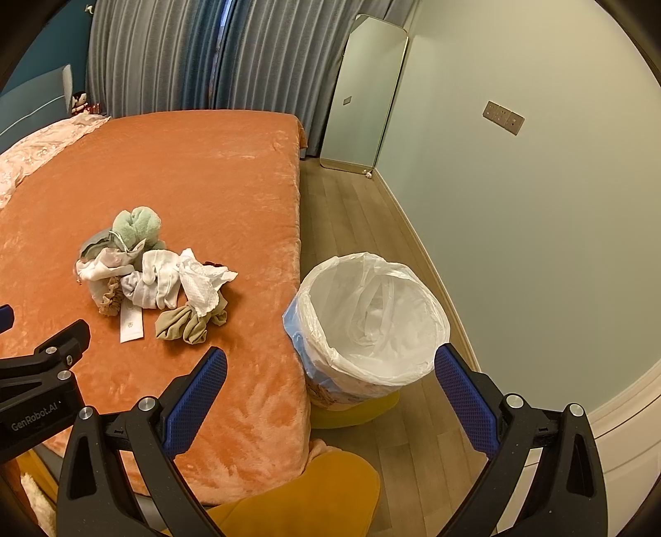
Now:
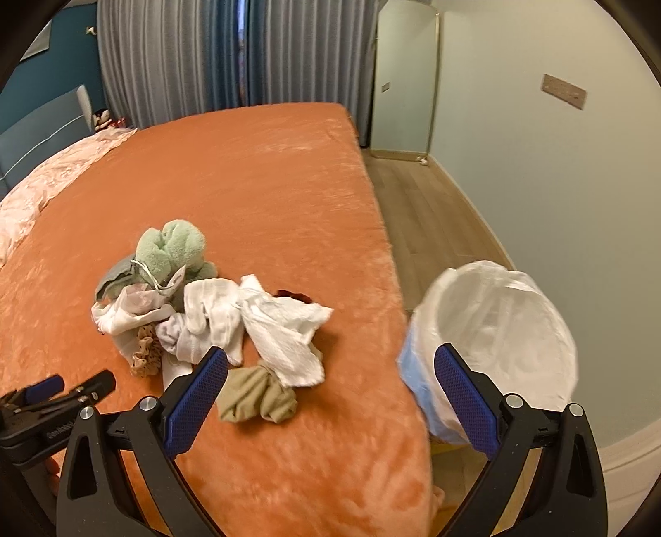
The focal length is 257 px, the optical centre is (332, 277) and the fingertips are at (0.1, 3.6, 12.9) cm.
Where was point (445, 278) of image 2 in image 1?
[328, 262]
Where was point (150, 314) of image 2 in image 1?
[118, 268]
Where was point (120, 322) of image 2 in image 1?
[99, 271]
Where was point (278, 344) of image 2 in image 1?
[197, 286]
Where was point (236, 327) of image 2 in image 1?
[174, 283]
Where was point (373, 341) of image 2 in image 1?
[267, 302]
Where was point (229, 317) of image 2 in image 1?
[171, 276]
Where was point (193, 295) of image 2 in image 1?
[148, 259]
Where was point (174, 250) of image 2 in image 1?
[139, 227]
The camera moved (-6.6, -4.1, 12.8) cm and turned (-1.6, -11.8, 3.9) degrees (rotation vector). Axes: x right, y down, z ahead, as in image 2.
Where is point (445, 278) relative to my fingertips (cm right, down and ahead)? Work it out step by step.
In image 1: (328, 262)
Lens distortion: too large to triangulate
Depth: about 31.4 cm
Right of the camera: about 14.7 cm
Down from the camera: about 0.1 cm
Offset = (right, down, depth) - fingertips = (14.7, 0.1, 31.4) - (0.1, 3.6, 12.9) = (14.6, -3.5, 18.5) cm
Would the fingertips close on that exact spot? no
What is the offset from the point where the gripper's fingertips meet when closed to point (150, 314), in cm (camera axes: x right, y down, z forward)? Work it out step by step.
In image 1: (118, 268)
Lens distortion: too large to triangulate
Depth: about 22.0 cm
Right of the camera: about -19.4 cm
Down from the camera: about 3.9 cm
Offset = (right, down, depth) - fingertips = (-19.4, 3.9, 22.0) - (0.1, 3.6, 12.9) = (-19.5, 0.3, 9.1) cm
Would the fingertips close on that exact spot? no
